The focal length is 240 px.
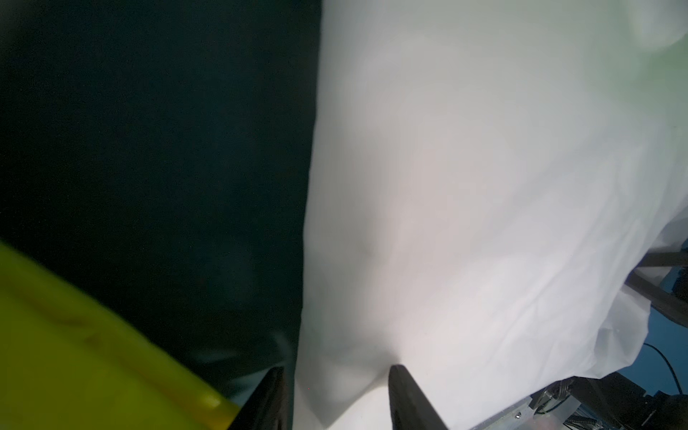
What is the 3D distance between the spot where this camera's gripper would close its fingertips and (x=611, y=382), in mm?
441

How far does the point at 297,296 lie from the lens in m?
0.09

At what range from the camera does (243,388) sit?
0.10m

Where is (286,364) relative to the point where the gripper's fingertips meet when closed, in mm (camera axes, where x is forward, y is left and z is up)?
(10, 24, -9)

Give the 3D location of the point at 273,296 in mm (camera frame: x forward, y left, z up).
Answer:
(89, 25, -27)

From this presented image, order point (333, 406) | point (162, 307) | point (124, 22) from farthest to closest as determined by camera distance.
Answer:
1. point (333, 406)
2. point (162, 307)
3. point (124, 22)

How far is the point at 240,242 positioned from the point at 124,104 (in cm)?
4.2

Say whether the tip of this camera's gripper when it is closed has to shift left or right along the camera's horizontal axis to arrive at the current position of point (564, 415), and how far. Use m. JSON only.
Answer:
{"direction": "right", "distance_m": 0.461}

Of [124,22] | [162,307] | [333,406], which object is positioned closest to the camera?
[124,22]

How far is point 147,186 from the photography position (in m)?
0.06

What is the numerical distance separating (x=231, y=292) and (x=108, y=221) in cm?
3.8

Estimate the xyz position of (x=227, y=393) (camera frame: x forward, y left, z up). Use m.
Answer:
(0.097, 0.046, -0.066)

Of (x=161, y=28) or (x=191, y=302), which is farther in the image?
(x=191, y=302)

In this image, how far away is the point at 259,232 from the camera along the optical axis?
0.08 m

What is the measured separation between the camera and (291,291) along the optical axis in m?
0.09

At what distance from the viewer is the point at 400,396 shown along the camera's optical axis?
0.244 feet

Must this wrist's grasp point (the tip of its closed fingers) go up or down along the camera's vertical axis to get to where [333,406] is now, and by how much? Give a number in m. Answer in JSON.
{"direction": "down", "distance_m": 0.024}

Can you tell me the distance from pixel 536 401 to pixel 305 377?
0.39 m

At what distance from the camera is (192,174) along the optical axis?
64mm

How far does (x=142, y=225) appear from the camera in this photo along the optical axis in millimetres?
63

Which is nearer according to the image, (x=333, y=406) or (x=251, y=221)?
(x=251, y=221)

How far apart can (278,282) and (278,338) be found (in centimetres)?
2.6

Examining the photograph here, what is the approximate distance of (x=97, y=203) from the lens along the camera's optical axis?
0.06m

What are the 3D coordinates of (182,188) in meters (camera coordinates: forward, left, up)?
(0.064, 0.042, 0.008)

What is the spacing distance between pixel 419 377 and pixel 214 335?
9.5cm

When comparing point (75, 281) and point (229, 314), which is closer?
point (75, 281)

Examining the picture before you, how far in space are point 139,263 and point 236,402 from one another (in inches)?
2.81
